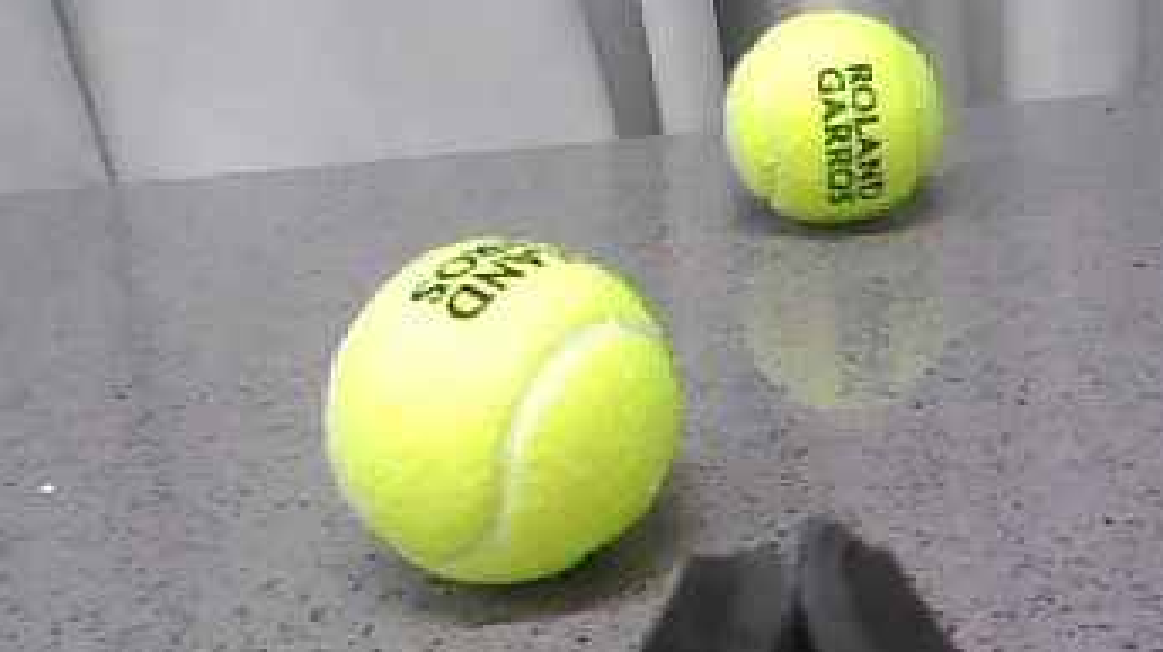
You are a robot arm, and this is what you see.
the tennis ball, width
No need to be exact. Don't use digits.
Sixty-eight millimetres.
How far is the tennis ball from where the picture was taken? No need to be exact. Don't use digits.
Three hundred three millimetres.
